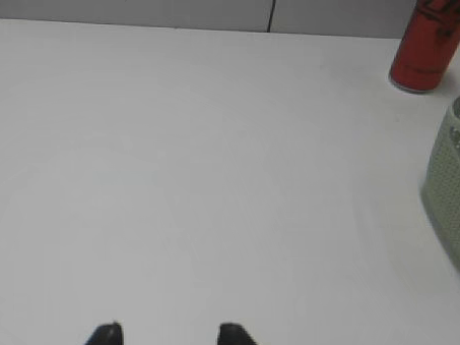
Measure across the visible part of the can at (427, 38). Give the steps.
Actual span: about 5.8 cm
Endpoints: (406, 29), (455, 51)
Span in the image = sqrt((455 - 406)^2 + (51 - 29)^2) = 54 px
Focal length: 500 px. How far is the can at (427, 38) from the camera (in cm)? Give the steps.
Distance from the camera = focal length * actual span / span in the image = 500 * 5.8 / 54 = 53.7 cm
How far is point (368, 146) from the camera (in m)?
0.52
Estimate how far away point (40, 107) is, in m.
0.57
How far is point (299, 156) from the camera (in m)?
0.51
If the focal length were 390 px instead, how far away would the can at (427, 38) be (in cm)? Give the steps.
Distance from the camera = focal length * actual span / span in the image = 390 * 5.8 / 54 = 41.9 cm
